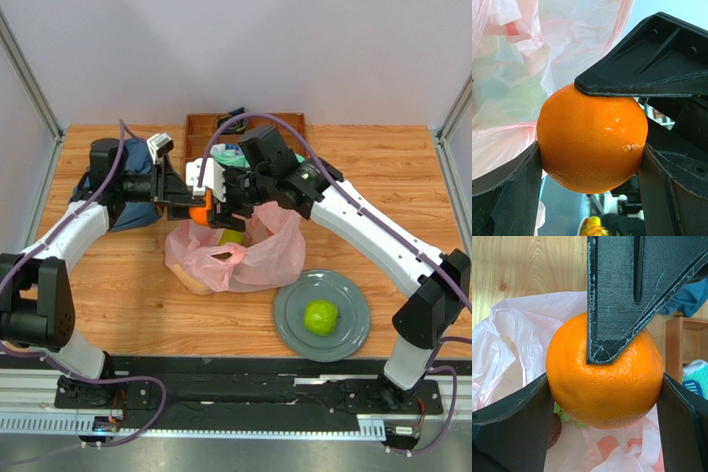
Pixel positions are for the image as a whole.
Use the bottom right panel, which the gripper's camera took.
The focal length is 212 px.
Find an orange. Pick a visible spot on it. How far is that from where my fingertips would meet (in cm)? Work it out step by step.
Where the fingertips would meet: pixel (603, 377), depth: about 14.9 cm
Orange: pixel (603, 376), depth: about 10.8 cm
Ahead = object depth - fingertip depth = 10.8 - 14.9 = -4.1 cm
Right of the fingertips: about 0.0 cm
Down from the fingertips: about -0.5 cm
Distance = sqrt(ahead^2 + right^2 + down^2) = sqrt((-4.1)^2 + 0.0^2 + (-0.5)^2) = 4.1 cm
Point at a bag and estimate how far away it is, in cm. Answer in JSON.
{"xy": [505, 348], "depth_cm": 20.0}
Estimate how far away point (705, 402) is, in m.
0.09
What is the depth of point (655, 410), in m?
0.23
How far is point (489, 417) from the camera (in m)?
0.07
